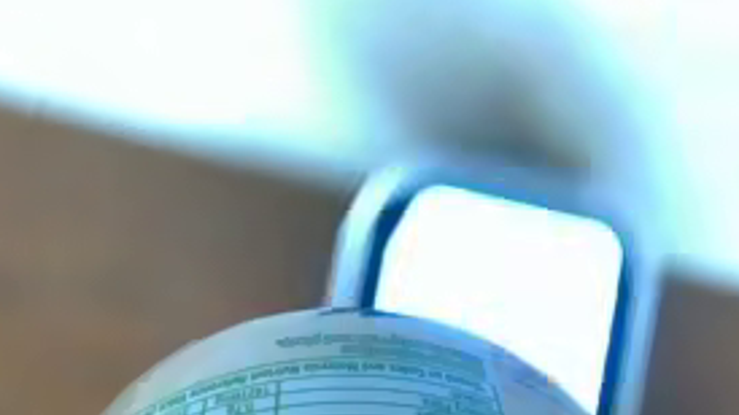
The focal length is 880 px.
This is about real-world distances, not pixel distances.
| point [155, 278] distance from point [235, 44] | 8.9 centimeters. |
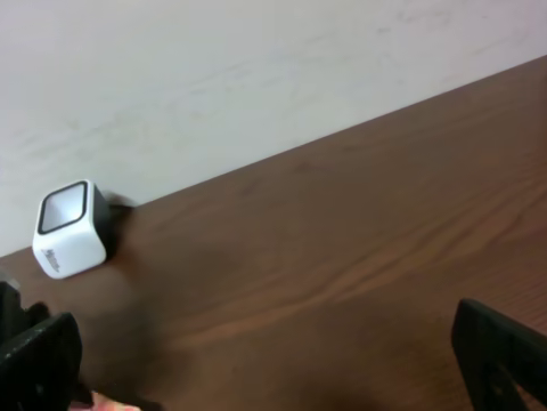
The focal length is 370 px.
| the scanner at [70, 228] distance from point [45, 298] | 9.4 centimeters. |
